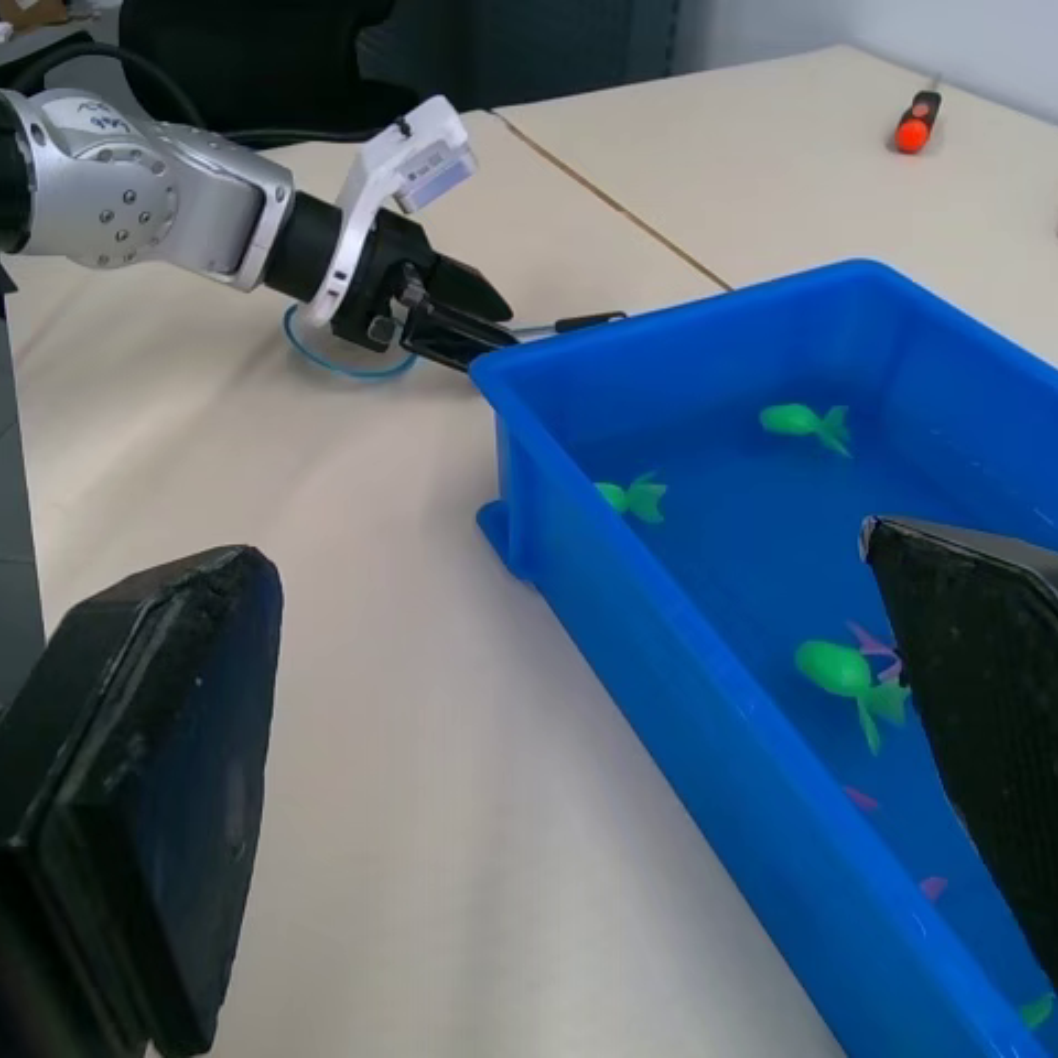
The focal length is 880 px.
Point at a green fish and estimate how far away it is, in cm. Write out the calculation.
Position in the image: (794, 419)
Edge pixels: (765, 427), (848, 432)
Size in pixels = sqrt((848 - 765)**2 + (432 - 427)**2) = 83 px
True size ~ 3.7 cm
Depth = focal length * true size / size in pixels = 880 * 3.7 / 83 = 39.2 cm
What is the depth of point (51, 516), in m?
0.367
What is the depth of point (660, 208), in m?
0.600
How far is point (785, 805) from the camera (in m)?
0.204
